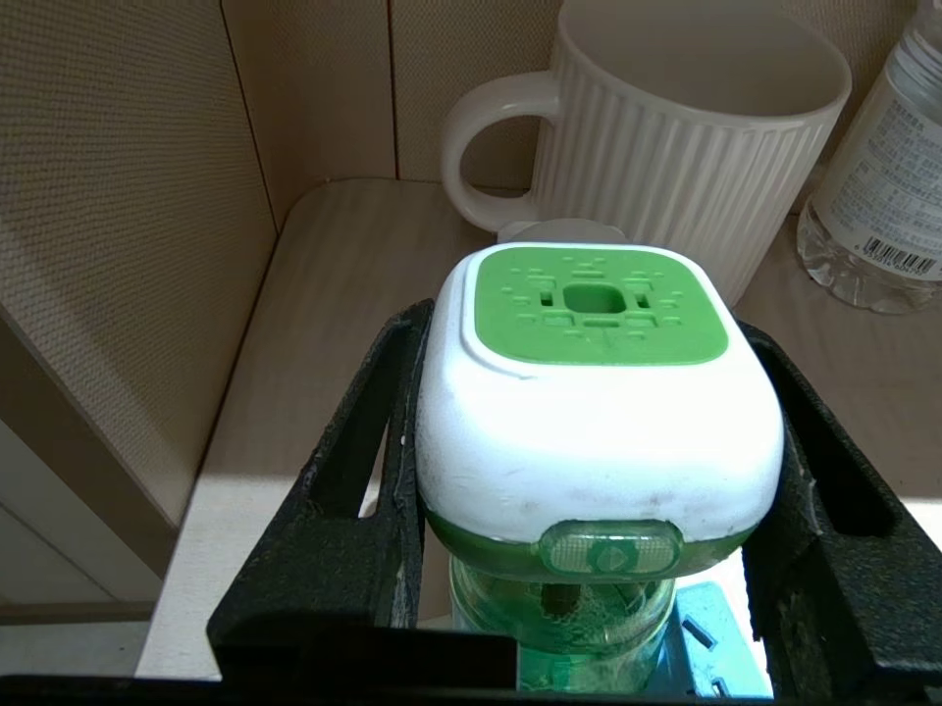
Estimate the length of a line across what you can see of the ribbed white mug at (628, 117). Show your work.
True size: about 10.6 cm
Edge pixels: (497, 79), (811, 170)
Size in the image = sqrt((811 - 497)^2 + (170 - 79)^2) = 327 px
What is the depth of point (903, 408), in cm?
24.6
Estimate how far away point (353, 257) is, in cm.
27.1
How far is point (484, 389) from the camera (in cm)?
7.8
